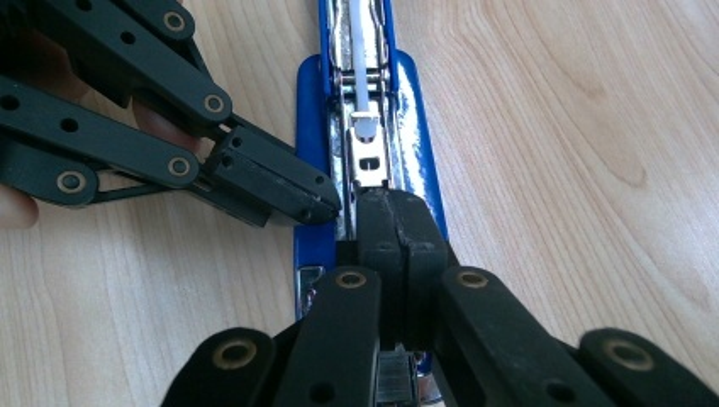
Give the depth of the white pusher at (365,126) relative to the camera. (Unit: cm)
Depth: 11.8 centimeters.

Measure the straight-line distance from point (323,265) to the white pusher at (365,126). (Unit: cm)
Around 4.9 centimeters.

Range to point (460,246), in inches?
5.7 inches.

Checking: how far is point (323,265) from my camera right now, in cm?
The depth is 12.8 centimeters.

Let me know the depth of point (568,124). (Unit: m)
I'd estimate 0.155 meters.

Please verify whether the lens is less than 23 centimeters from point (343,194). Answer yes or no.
yes

